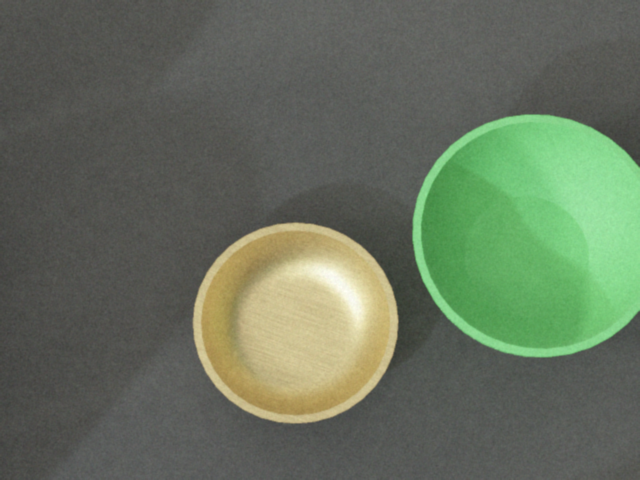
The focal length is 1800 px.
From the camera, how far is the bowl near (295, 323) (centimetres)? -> 71.7 cm
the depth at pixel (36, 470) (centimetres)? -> 70.5 cm
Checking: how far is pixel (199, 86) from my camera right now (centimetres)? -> 74.6 cm
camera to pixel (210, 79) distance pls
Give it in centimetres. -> 74.7 cm
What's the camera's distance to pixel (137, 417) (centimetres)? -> 71.1 cm
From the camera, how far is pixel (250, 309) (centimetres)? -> 71.8 cm
